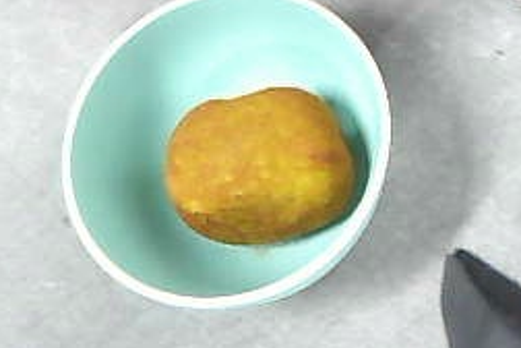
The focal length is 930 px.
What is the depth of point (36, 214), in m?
0.40
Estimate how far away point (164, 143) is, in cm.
38.4
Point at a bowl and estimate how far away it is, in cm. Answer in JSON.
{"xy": [224, 40], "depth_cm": 37.8}
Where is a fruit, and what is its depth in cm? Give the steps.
Position in the image: (261, 166)
Edge pixels: (168, 185), (347, 150)
Apparent size = sqrt((347 - 168)**2 + (185 - 150)**2) = 182 px
Actual size ~ 6.6 cm
Distance = focal length * actual size / apparent size = 930 * 6.6 / 182 = 33.7 cm
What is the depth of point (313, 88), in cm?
37.2
